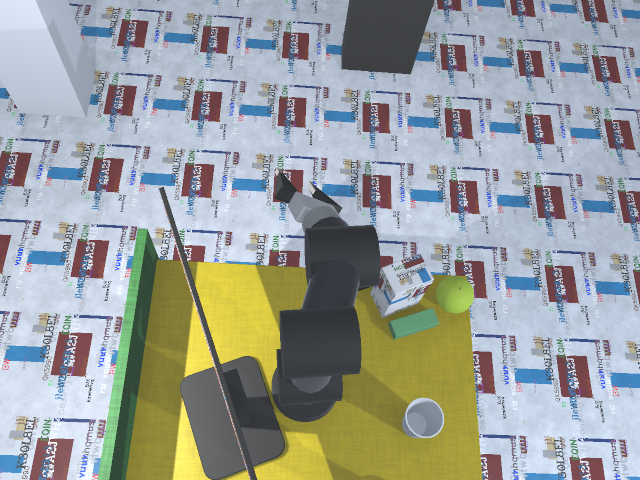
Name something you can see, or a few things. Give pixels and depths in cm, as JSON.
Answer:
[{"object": "box", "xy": [401, 285], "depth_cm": 130.0}, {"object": "monitor", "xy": [213, 407], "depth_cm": 131.5}]

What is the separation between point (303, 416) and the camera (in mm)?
1298

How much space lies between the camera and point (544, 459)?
216.4 cm

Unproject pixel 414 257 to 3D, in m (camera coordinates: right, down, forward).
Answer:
(0.198, 0.037, 1.329)

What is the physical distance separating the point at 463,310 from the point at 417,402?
0.244 meters

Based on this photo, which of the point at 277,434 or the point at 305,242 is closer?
the point at 305,242

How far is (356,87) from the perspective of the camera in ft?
9.013

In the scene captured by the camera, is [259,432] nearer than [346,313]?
No

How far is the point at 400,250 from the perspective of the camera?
2444 millimetres

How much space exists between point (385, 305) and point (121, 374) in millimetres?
558

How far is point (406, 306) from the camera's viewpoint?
1432mm

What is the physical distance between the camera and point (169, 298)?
141.4 cm

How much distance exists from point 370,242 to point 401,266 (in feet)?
0.862

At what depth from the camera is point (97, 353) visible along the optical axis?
86.23 inches

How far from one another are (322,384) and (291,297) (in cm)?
33.7

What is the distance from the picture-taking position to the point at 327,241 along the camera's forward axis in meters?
1.068

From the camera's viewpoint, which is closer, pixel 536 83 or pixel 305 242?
pixel 305 242

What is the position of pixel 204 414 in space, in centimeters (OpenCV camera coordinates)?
(-23.8, 35.9, 130.8)
